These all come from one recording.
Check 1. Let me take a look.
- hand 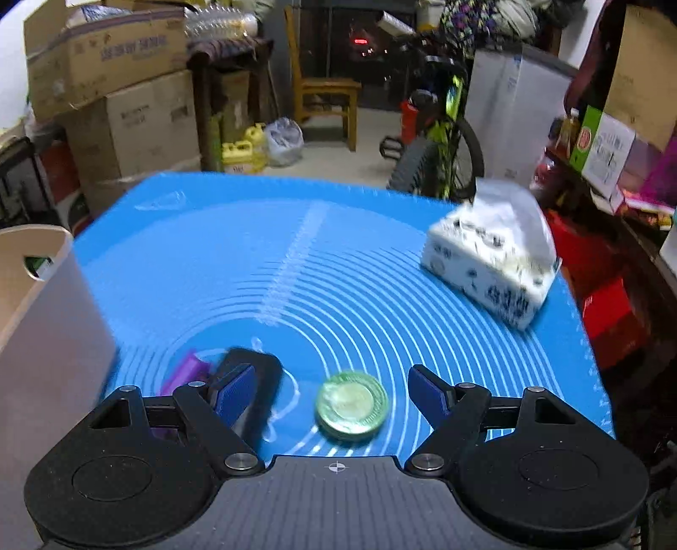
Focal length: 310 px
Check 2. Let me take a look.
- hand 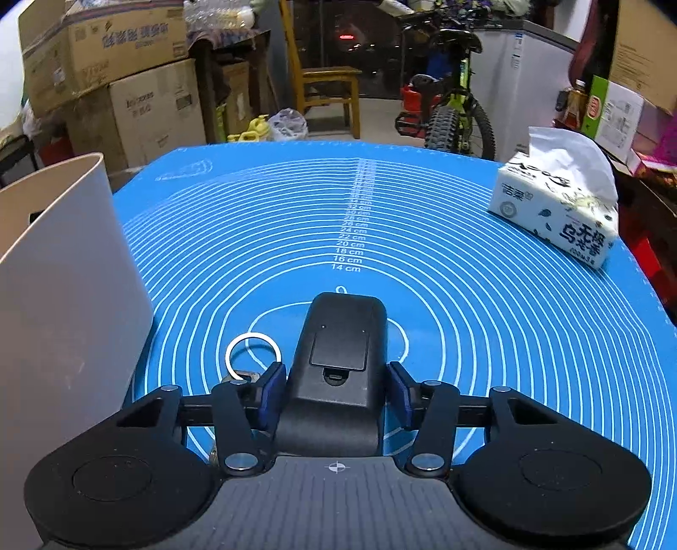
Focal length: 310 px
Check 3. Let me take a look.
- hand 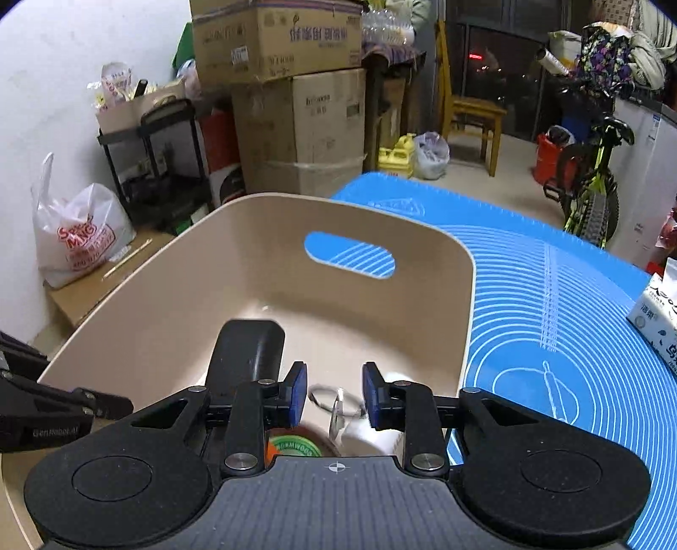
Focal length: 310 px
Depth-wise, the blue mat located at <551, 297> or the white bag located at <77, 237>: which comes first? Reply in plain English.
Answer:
The nearer to the camera, of the blue mat located at <551, 297> and the white bag located at <77, 237>, is the blue mat.
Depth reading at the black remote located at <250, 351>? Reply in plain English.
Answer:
From the lens, the black remote located at <250, 351> is about 0.20 m away.
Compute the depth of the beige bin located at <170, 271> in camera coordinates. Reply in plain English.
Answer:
The beige bin located at <170, 271> is at a depth of 0.21 m.
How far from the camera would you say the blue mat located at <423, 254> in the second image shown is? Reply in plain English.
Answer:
From the look of it, the blue mat located at <423, 254> in the second image shown is 0.24 m from the camera.
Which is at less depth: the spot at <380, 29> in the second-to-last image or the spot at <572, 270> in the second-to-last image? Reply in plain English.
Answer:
Of the spot at <380, 29> in the second-to-last image and the spot at <572, 270> in the second-to-last image, the shallower in depth is the spot at <572, 270> in the second-to-last image.
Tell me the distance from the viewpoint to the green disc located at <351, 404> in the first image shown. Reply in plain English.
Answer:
The green disc located at <351, 404> in the first image shown appears at a camera distance of 0.20 m.
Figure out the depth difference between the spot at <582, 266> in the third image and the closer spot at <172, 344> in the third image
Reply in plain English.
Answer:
The front-to-back separation from the spot at <172, 344> in the third image back to the spot at <582, 266> in the third image is 0.14 m.
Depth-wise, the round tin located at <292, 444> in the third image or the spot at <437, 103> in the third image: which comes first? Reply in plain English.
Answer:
Of the round tin located at <292, 444> in the third image and the spot at <437, 103> in the third image, the camera is closer to the round tin located at <292, 444> in the third image.
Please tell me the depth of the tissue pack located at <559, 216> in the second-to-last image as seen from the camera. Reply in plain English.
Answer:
In camera coordinates, the tissue pack located at <559, 216> in the second-to-last image has a depth of 0.23 m.
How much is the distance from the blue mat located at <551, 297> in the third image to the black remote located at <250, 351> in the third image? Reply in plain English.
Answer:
From the blue mat located at <551, 297> in the third image to the black remote located at <250, 351> in the third image it is 0.35 m.
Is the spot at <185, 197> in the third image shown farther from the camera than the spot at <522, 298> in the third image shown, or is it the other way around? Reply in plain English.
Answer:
When the spot at <185, 197> in the third image shown and the spot at <522, 298> in the third image shown are compared by camera distance, the farther is the spot at <185, 197> in the third image shown.
